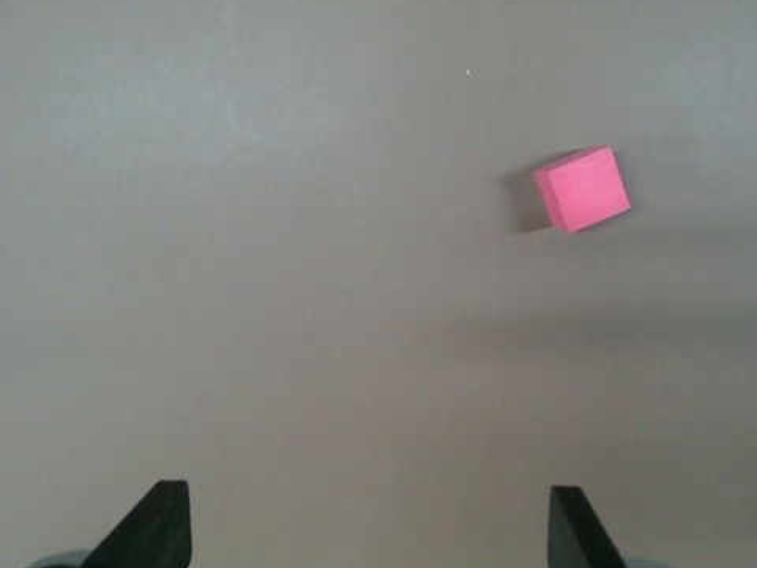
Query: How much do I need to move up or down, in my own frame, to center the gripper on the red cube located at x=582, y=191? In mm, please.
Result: up: 115 millimetres
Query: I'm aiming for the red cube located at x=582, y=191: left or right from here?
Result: right
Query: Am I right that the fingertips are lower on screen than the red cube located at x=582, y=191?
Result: yes
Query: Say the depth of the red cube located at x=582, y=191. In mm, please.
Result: 542 millimetres
